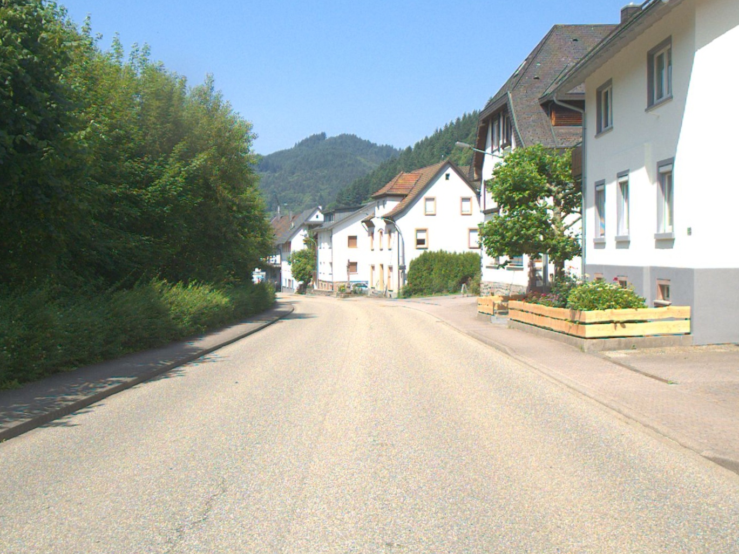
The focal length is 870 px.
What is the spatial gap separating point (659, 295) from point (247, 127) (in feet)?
63.0

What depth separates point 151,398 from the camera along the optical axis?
12.8m

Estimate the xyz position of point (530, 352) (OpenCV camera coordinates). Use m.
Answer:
(3.54, 1.58, 19.40)

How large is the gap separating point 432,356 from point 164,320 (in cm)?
668

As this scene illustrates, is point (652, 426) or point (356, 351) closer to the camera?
point (652, 426)

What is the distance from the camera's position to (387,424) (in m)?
9.73

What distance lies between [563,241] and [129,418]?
23398mm

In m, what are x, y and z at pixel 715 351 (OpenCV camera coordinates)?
(6.81, 1.41, 17.58)

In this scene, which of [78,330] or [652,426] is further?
[78,330]

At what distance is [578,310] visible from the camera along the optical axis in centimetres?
1999

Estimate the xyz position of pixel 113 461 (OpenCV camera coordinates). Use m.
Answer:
(-2.40, 1.65, 8.05)

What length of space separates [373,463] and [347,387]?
18.0ft

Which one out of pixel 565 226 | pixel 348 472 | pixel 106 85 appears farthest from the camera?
pixel 565 226

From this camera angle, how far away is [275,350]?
2140 centimetres

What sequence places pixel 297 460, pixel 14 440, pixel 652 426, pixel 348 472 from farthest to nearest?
pixel 652 426 > pixel 14 440 > pixel 297 460 > pixel 348 472

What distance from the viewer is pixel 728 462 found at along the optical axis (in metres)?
8.01

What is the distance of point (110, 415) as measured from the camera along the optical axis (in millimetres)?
11169

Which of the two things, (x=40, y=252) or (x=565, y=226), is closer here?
(x=40, y=252)

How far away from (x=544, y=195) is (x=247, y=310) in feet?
44.5

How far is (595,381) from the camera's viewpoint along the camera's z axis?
13.9m

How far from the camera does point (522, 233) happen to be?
32.0 meters

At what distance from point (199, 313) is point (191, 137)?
8.96 meters

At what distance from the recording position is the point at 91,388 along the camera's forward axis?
1328cm
